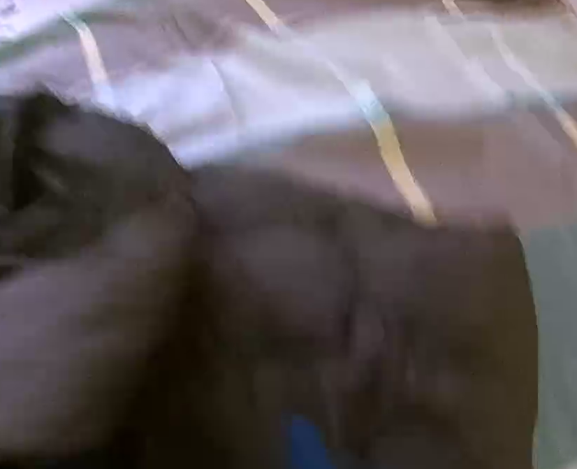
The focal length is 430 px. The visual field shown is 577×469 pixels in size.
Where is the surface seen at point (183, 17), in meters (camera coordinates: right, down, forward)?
(-0.099, -0.243, 0.421)

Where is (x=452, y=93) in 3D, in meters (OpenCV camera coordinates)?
(0.145, -0.124, 0.339)

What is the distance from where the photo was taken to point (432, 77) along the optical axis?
13.79 inches

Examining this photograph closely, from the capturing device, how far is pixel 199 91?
35.0 cm

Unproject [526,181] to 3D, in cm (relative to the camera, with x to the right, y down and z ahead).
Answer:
(18.4, -4.8, 29.3)

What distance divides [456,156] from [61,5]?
546mm

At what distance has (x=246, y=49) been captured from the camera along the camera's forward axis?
0.377 metres

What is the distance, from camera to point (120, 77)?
0.378 m

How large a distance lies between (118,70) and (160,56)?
0.144 ft

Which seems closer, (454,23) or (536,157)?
(536,157)

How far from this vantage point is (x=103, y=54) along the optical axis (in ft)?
1.325

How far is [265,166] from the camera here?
29.8 centimetres

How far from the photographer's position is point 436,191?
286 millimetres

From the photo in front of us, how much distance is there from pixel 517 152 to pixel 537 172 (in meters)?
0.023

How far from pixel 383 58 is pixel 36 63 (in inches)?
14.82

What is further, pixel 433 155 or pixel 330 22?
pixel 330 22

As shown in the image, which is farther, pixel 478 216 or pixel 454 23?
pixel 454 23

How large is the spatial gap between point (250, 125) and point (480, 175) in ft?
0.574

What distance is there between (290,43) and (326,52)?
0.035m

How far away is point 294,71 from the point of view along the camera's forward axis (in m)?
0.355

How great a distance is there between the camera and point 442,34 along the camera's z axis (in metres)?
0.385
